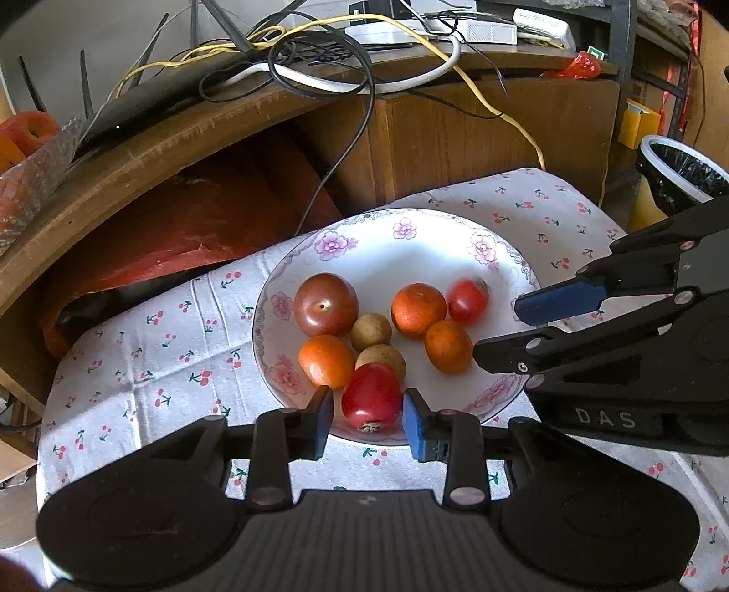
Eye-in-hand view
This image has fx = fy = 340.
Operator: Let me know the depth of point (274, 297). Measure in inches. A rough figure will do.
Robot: 9 in.
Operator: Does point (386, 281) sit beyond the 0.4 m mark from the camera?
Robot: No.
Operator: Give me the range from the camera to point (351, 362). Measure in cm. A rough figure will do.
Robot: 18 cm.
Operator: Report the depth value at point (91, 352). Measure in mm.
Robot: 240 mm.
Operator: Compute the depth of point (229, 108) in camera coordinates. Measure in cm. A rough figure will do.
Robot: 18 cm.
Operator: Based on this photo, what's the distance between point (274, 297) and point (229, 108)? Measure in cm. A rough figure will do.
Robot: 13 cm.
